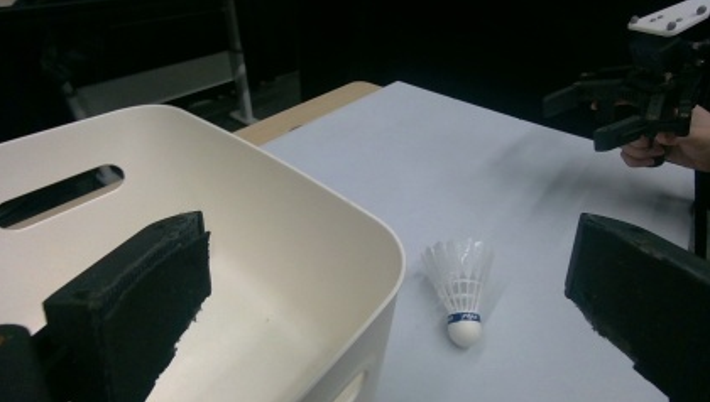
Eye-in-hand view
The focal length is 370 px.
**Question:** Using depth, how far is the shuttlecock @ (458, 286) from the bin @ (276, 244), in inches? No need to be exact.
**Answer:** 6 inches.

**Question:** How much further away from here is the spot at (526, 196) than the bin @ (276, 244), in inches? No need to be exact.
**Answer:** 7 inches.

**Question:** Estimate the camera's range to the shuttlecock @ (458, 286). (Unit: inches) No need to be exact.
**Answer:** 12 inches.

